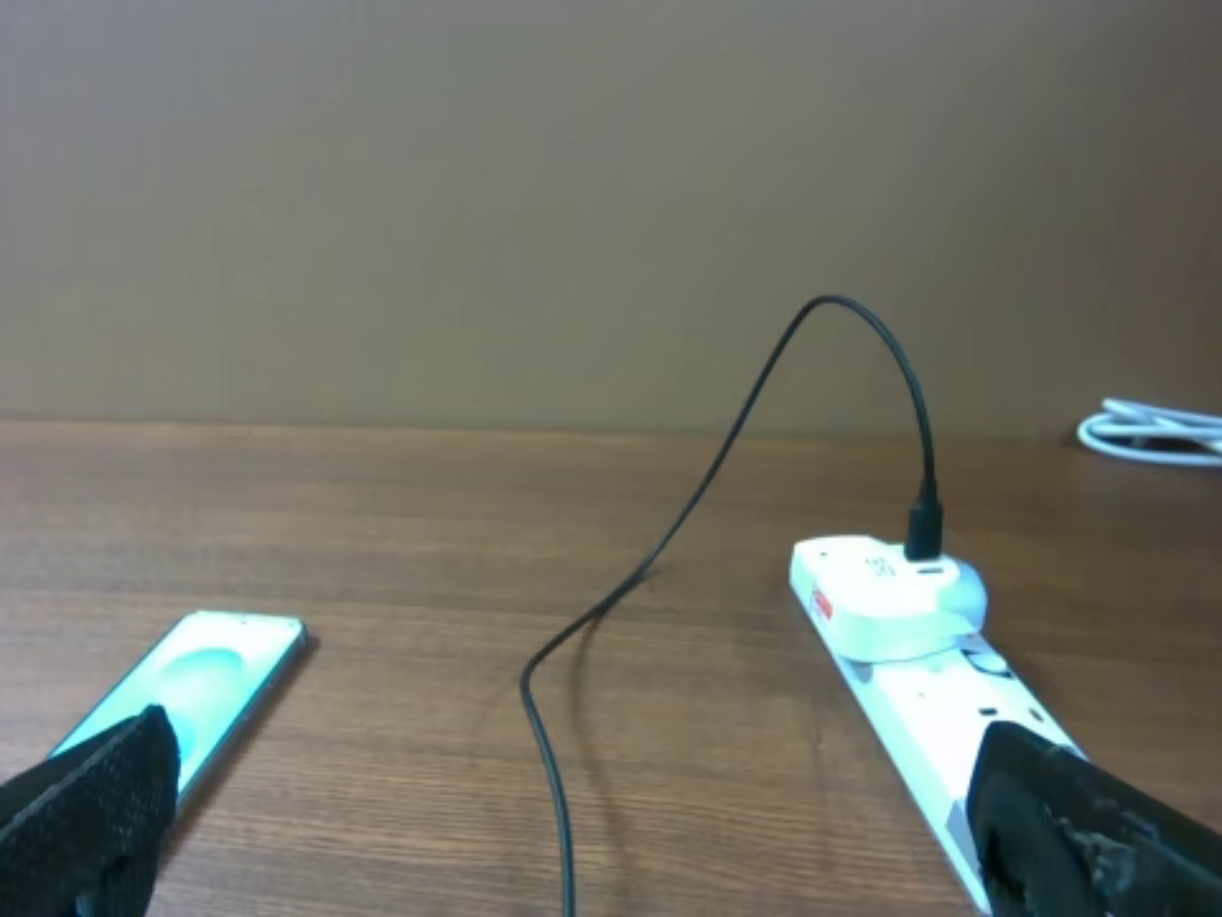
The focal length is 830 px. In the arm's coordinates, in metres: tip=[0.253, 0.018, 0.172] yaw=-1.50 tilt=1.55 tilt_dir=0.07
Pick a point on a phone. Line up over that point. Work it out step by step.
Phone: pixel (212, 671)
Where the gripper would land: below the picture
Offset right in the picture ≈ -0.172 m
Offset up in the picture ≈ 0.230 m
Picture right, in the arm's axes = (cos(yaw), sin(yaw)) = (cos(-1.50), sin(-1.50)) = (0.071, -0.997)
Picture up, in the arm's axes = (-sin(yaw), cos(yaw)) = (0.997, 0.071)
Move = offset right * picture right + offset up * picture up = -0.172 * (0.071, -0.997) + 0.230 * (0.997, 0.071) = (0.217, 0.188) m
Target = tip + move = (0.253, 0.018) + (0.217, 0.188) = (0.470, 0.206) m
Distance to move = sqrt(0.217^2 + 0.188^2) = 0.287 m
Already lined up (within 0.02 m)? 0.287 >= 0.02, so no
